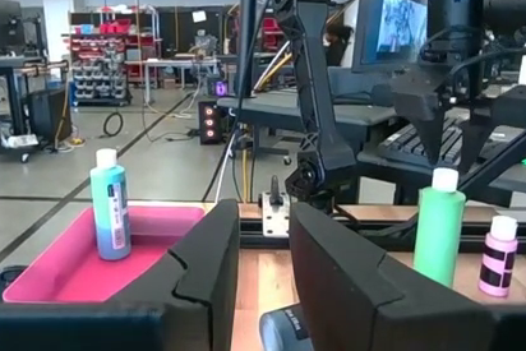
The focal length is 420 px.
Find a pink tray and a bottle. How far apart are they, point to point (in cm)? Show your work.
Pink tray: pixel (68, 276), depth ≈ 56.0 cm
Bottle: pixel (109, 179), depth ≈ 58.2 cm
Difference across the image ≈ 14.0 cm
Depth difference = 58.2 - 56.0 = 2.2 cm
Straight-line distance = √(difference across the image² + depth difference²) = √(14.0² + 2.2²) = 14.2 cm
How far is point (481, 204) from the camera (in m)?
0.777
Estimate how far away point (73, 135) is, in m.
4.568
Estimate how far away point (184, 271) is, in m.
0.068
